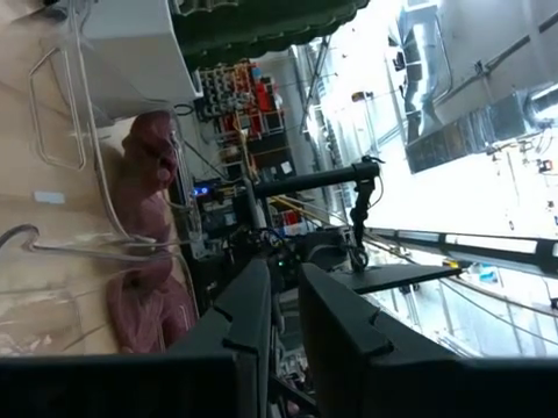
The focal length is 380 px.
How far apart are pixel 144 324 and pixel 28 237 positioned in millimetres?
176

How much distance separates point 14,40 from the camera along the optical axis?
30.3 cm

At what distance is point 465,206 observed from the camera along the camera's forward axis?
369.3 centimetres

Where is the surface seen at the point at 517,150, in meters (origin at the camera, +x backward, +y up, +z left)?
(-3.019, 0.454, -1.840)

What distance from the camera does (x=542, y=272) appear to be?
79.94 inches

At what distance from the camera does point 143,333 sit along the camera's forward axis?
389 millimetres

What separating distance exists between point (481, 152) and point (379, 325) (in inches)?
138.56

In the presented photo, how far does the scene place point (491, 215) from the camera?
3.365 metres

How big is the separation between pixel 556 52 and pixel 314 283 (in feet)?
11.028

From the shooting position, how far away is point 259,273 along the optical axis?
96mm

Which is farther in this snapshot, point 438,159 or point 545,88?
point 438,159

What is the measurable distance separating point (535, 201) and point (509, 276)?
91.9 cm

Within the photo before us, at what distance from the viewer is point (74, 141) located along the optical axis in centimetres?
37.6

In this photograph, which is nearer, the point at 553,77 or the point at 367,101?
the point at 553,77

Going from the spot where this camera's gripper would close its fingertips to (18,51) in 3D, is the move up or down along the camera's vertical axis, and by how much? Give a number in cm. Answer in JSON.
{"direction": "up", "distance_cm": 15.4}

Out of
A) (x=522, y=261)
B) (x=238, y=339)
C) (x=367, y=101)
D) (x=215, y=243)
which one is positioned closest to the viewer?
(x=238, y=339)

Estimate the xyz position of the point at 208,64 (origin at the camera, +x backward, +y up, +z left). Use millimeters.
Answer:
(-455, 176, 86)

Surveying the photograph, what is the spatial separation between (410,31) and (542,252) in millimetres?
2760

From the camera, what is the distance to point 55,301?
0.271 metres

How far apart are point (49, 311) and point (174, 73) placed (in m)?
0.279

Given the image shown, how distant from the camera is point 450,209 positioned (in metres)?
3.955

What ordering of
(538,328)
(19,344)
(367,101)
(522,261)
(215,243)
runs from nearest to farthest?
(19,344)
(215,243)
(522,261)
(538,328)
(367,101)

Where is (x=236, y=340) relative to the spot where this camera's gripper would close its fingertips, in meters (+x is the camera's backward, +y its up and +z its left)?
(0.048, -0.002, 0.010)

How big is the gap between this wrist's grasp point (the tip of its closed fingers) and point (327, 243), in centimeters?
54.4

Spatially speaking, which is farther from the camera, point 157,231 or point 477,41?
point 477,41

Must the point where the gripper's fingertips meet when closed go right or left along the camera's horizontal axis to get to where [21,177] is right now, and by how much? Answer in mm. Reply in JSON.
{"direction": "left", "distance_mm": 199}

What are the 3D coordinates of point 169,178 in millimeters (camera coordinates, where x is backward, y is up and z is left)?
(-485, 40, 145)
